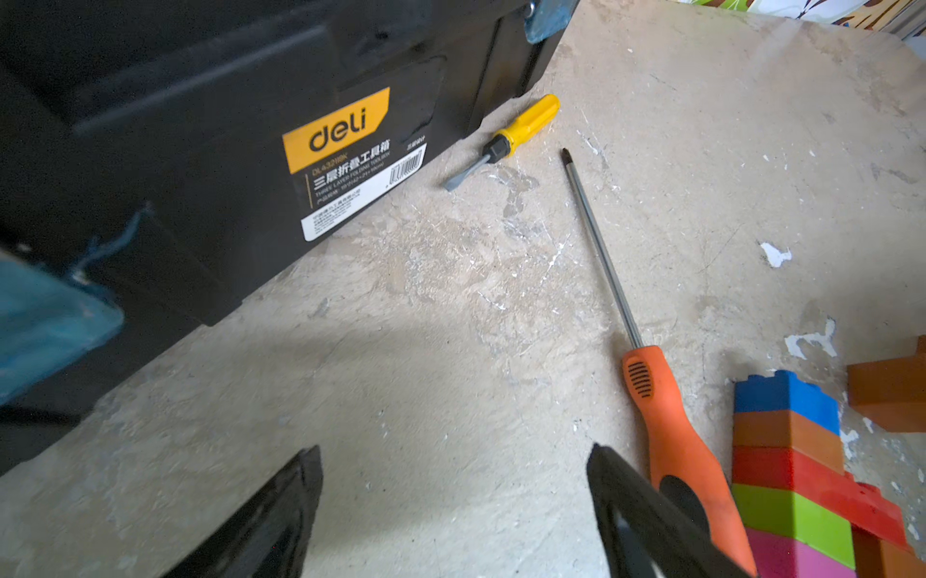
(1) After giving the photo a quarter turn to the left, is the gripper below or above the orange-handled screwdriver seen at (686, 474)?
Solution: below
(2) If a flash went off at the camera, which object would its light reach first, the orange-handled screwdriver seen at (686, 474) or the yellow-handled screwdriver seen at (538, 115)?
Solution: the orange-handled screwdriver
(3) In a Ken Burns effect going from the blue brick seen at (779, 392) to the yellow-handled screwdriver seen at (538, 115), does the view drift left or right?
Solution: left
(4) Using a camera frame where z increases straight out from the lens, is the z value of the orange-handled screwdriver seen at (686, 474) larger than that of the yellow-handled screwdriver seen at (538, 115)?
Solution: no
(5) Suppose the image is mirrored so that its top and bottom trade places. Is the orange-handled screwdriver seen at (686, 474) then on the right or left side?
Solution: right
